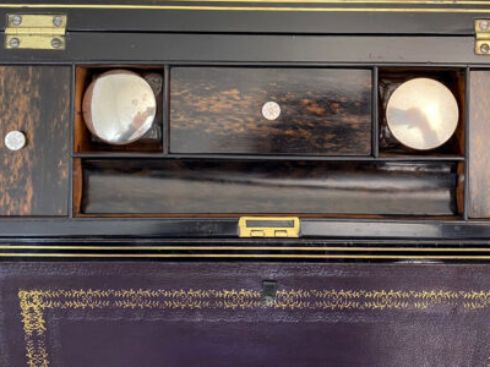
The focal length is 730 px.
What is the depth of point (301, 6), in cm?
38.0
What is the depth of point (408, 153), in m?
0.396
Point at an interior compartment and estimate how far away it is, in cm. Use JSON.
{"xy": [267, 189], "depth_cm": 39.2}
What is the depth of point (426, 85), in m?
0.388
